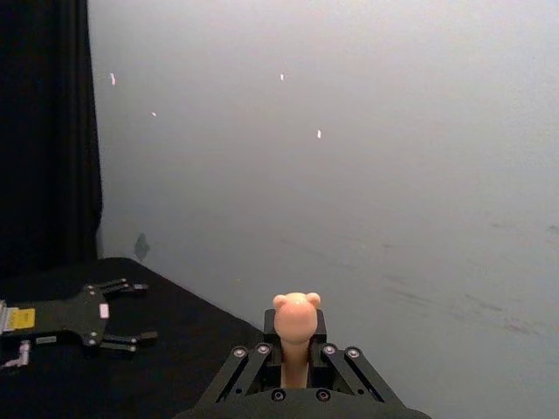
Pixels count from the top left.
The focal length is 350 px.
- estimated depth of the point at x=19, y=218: 34.2 in
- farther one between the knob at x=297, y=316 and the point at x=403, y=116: the point at x=403, y=116
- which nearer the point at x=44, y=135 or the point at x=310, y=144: the point at x=310, y=144
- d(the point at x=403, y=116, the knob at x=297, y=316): 14.6 in
